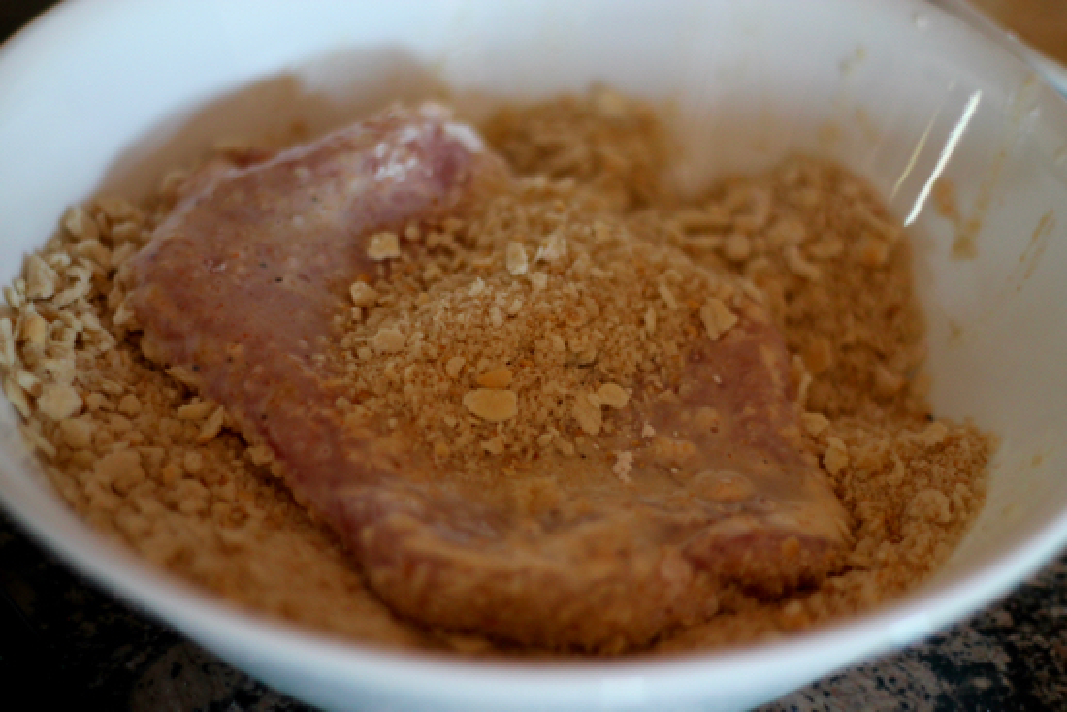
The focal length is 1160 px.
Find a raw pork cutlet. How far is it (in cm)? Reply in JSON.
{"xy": [394, 489], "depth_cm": 17.4}
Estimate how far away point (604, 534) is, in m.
0.170
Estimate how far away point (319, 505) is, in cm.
17.8
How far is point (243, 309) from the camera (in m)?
0.197
